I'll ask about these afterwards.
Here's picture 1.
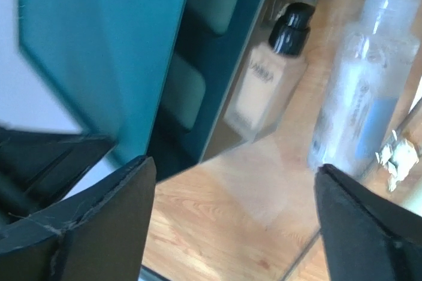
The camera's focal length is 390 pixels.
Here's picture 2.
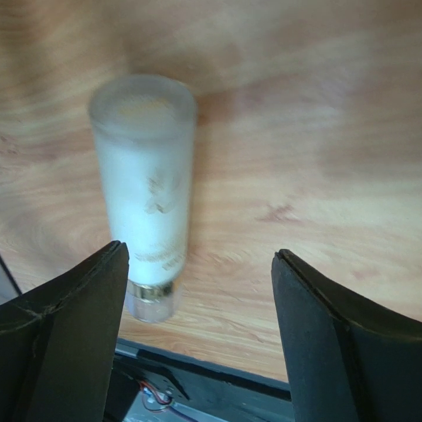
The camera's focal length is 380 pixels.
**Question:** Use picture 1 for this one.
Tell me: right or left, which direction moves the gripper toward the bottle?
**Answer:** right

